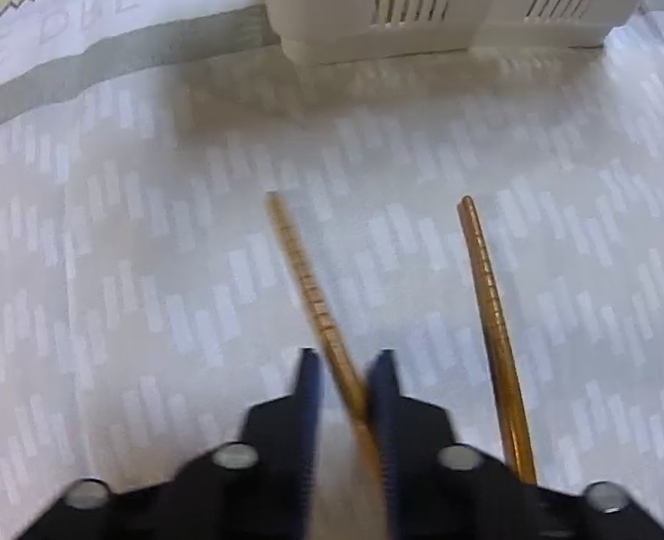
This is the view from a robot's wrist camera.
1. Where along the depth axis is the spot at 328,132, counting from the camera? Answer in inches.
Approx. 5.8 inches
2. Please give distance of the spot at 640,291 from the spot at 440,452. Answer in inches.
Approx. 4.0 inches
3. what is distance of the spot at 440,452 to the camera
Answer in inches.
Approx. 3.2 inches
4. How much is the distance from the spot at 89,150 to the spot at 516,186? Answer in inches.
Approx. 5.6 inches
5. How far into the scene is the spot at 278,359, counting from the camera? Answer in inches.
Approx. 5.2 inches
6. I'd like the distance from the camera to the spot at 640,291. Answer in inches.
Approx. 5.4 inches
